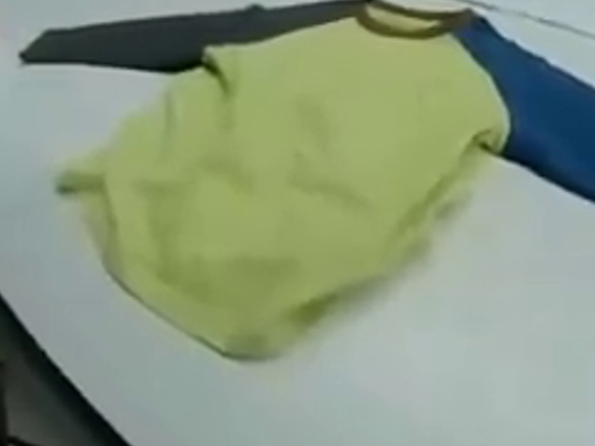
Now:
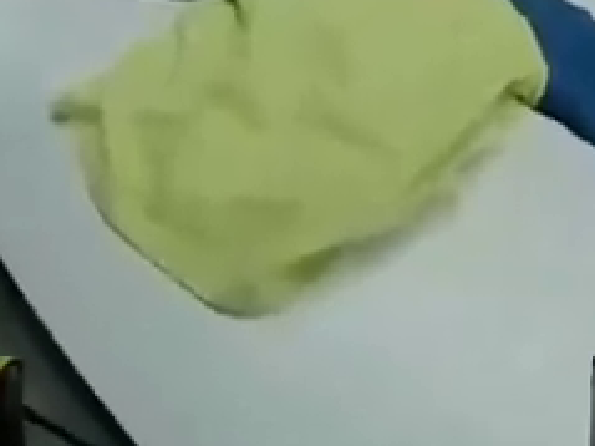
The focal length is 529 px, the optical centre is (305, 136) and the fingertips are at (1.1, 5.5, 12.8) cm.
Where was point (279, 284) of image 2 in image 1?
[283, 328]
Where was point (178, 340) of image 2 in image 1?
[192, 384]
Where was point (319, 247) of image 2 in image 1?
[316, 295]
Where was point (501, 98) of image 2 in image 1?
[469, 148]
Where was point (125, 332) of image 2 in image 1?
[143, 380]
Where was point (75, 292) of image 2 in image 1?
[94, 348]
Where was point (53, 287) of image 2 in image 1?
[71, 344]
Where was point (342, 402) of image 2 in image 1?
[347, 428]
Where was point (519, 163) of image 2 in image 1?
[488, 207]
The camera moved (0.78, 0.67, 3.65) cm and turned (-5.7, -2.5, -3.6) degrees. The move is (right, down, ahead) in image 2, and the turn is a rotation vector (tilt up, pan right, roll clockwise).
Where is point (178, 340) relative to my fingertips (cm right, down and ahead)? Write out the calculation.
Same point in image 1: (192, 384)
Lens distortion: too large to triangulate
Depth ~ 26.6 cm
Right of the camera ~ -6.9 cm
Down from the camera ~ 11.0 cm
From the fingertips = (right, down, depth) - fingertips = (-6.9, 11.0, 26.6) - (1.1, 5.5, 12.8) = (-8.0, 5.5, 13.8) cm
Between the fingers? no
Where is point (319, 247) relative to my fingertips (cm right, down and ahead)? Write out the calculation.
Same point in image 1: (316, 295)
Lens distortion: small
Corrected for the turn = (316, 295) rotated by (5.7, 2.5, 3.6) degrees = (330, 240)
Parallax in x = 330 - 319 = 11 px
Pixels from centre = 330 - 305 = 25 px
Depth = (focal length * move right - pixels from centre * move ahead) / parallax = (529 * 0.78 - 25 * 3.65) / 11 = (412.62 - 91.25) / 11 = 321.37 / 11 = 29.2 cm
Right of the camera ~ 0.8 cm
Down from the camera ~ 6.3 cm
From the fingertips = (right, down, depth) - fingertips = (0.8, 6.3, 29.2) - (1.1, 5.5, 12.8) = (-0.3, 0.8, 16.4) cm
Between the fingers? no
